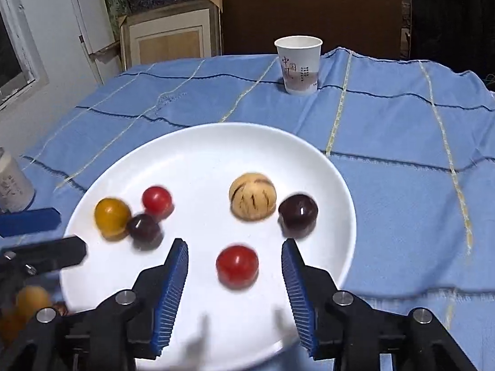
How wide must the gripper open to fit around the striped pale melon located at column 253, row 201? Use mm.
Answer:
I'd estimate 41 mm.
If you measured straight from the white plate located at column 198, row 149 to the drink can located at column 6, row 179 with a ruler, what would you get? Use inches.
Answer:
roughly 10.9 in
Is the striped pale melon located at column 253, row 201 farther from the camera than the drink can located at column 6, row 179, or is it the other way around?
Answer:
The more distant is the drink can.
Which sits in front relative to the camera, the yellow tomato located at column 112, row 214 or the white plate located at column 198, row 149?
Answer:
The yellow tomato, by the look of it.
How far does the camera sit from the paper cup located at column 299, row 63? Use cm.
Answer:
Depth: 37.5 cm.
